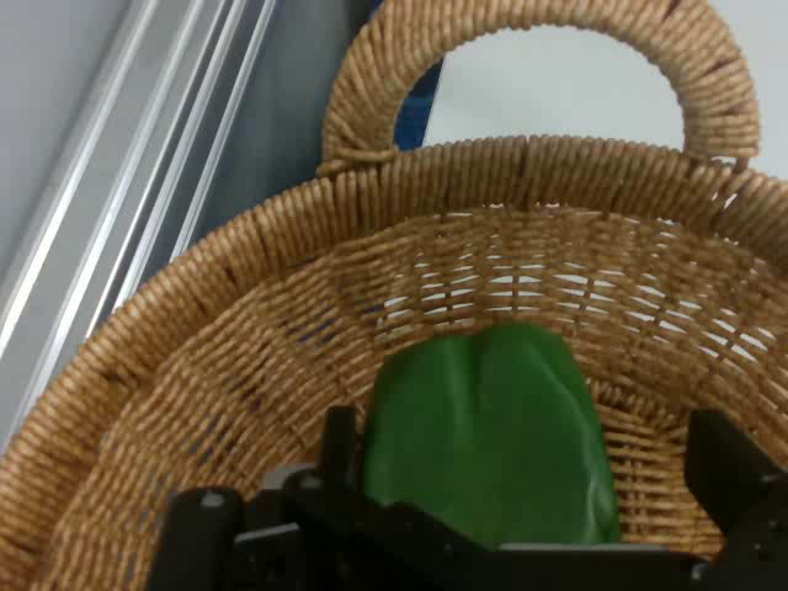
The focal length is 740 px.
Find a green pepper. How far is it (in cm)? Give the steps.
Pixel: (485, 437)
Endpoints: (364, 441), (600, 432)
Span in the image = √((600 - 364)² + (441 - 432)²) = 236 px
Actual span ≈ 5.5 cm
Distance = focal length · actual span / span in the image = 740 · 5.5 / 236 = 17.2 cm
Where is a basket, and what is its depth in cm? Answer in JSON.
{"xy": [642, 251], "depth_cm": 20.9}
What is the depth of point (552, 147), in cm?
19.3
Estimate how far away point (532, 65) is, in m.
0.33
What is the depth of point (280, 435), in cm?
23.4
